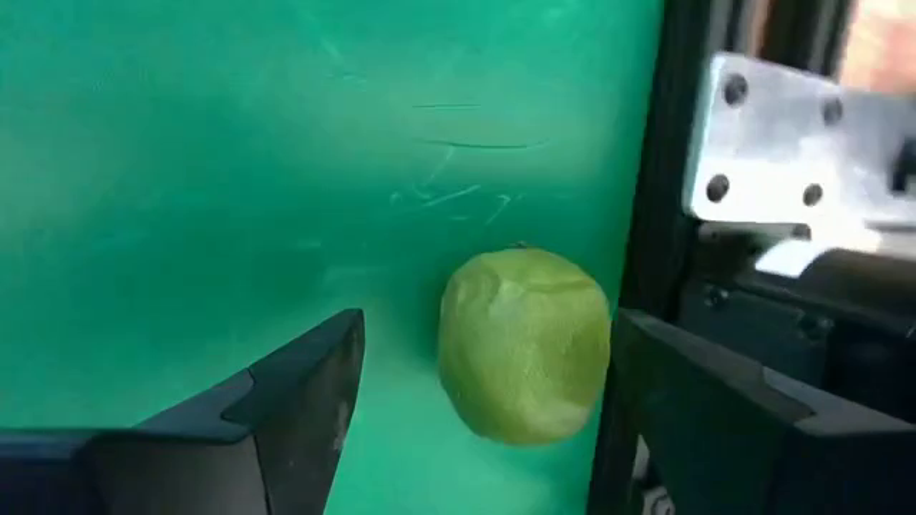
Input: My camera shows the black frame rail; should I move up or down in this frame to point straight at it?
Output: Up in the wrist-cam view.
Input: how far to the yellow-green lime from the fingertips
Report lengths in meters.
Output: It measures 0.007 m.
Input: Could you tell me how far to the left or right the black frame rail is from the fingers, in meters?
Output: Estimate: 0.068 m right.
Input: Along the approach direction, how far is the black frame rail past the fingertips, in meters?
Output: 0.066 m in the pointing direction.
